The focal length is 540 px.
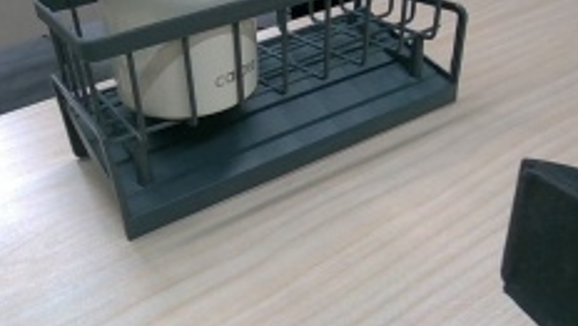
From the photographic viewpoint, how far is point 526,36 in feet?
1.532

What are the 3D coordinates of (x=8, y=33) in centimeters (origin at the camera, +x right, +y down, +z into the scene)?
(-77.9, -36.1, 139.0)

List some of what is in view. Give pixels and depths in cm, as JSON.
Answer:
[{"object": "basket", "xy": [320, 105], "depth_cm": 33.4}]

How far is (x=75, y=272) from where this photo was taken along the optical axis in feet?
0.804

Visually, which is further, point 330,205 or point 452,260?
point 330,205

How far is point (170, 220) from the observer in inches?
10.74

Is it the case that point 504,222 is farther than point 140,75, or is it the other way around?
point 504,222

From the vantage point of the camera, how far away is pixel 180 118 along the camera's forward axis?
26.5 centimetres

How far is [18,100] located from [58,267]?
5.973 feet

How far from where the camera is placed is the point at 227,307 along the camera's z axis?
0.230 m

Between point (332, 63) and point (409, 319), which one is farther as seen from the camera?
point (332, 63)

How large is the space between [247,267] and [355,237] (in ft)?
0.175

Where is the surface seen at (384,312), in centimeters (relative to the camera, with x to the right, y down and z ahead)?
(3.7, 6.0, 22.9)

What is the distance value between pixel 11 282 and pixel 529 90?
33.9 centimetres

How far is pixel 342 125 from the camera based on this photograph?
326 mm

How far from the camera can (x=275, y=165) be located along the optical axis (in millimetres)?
302

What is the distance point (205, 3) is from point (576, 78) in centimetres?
28.2

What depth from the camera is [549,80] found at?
400 mm
